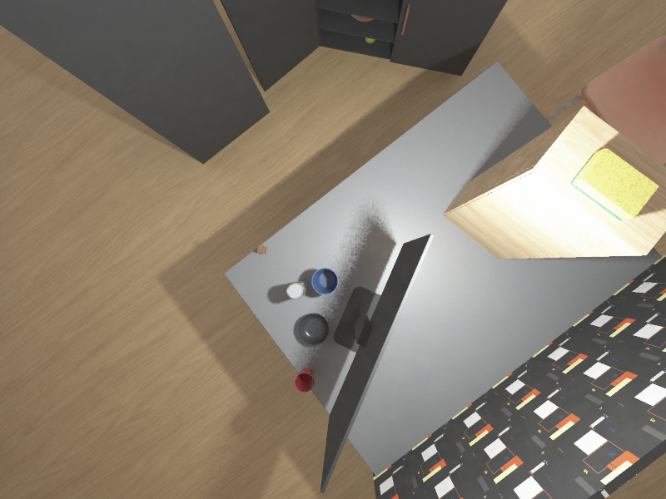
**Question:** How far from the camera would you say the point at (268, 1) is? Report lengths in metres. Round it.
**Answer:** 1.42

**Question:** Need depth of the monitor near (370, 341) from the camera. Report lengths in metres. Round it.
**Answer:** 0.92

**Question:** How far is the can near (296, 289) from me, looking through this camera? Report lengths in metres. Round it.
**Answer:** 1.14

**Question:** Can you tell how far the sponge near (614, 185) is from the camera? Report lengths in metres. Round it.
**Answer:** 0.61

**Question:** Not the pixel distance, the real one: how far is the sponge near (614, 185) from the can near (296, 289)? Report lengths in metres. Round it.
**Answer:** 0.84

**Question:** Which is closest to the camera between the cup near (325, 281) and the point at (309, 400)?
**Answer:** cup near (325, 281)

